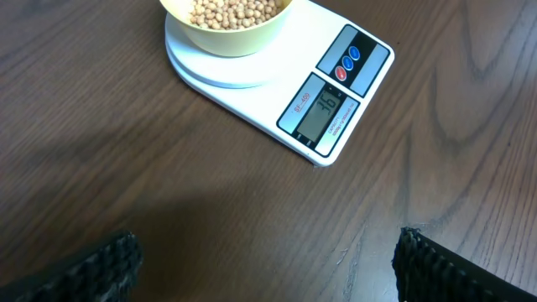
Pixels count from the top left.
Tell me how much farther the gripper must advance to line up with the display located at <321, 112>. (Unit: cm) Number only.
17.0
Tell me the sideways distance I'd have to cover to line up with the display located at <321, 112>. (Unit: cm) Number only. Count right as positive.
4.8
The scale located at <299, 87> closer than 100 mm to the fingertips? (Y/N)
N
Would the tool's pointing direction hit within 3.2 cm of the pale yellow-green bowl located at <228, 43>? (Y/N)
N
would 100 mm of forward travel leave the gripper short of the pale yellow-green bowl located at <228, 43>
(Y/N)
Y
